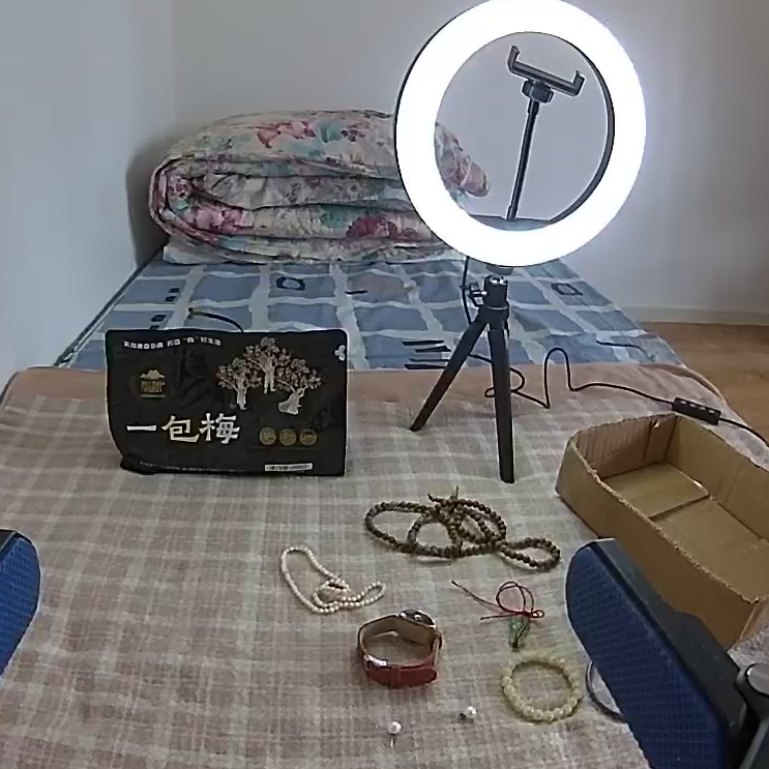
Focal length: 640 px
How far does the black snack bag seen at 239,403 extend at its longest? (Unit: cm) It comes to about 23.2 cm.
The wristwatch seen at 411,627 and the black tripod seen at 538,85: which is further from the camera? The black tripod sits farther back.
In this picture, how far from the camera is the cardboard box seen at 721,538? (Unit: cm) I'd estimate 48.3 cm.
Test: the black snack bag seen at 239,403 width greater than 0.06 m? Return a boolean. true
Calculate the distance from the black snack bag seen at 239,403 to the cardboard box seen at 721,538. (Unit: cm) I get 48.9 cm.
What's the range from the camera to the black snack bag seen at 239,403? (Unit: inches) Somewhere near 24.2 in.
